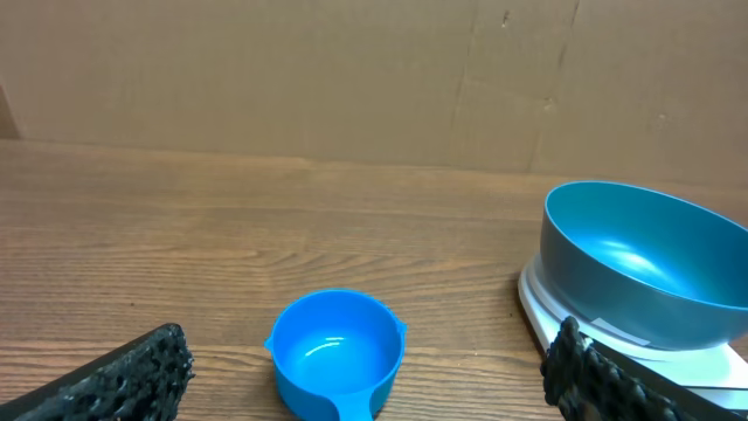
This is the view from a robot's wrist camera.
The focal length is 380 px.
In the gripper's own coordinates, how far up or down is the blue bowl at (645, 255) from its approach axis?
down 5 inches

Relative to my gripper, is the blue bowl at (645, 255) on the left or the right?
right

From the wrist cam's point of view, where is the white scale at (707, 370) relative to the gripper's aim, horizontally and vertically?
right 10 inches / down 6 inches

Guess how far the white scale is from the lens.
11 inches

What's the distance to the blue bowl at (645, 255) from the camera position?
14 inches

